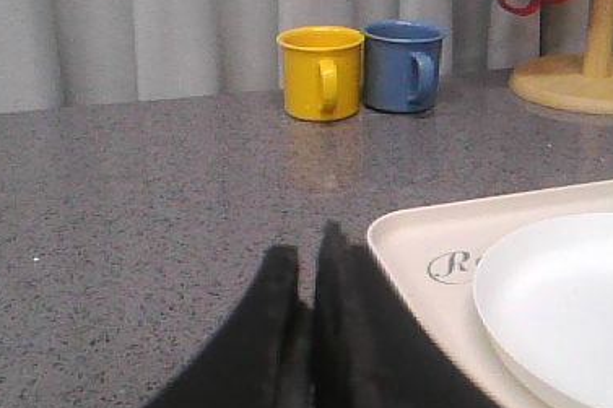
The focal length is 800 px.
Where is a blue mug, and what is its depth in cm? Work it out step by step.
Location: (402, 49)
Edge pixels: (365, 65), (438, 65)
Apparent size = 438 - 365 = 73 px
Real size ≈ 6.7 cm
Depth = focal length × real size / apparent size = 800 × 6.7 / 73 = 73.4 cm
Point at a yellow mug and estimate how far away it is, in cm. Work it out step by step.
Location: (322, 54)
Edge pixels: (283, 73), (360, 73)
Apparent size = 360 - 283 = 77 px
Real size ≈ 6.7 cm
Depth = focal length × real size / apparent size = 800 × 6.7 / 77 = 69.6 cm
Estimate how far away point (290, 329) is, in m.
0.097
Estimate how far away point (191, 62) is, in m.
0.758
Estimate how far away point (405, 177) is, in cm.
58.4
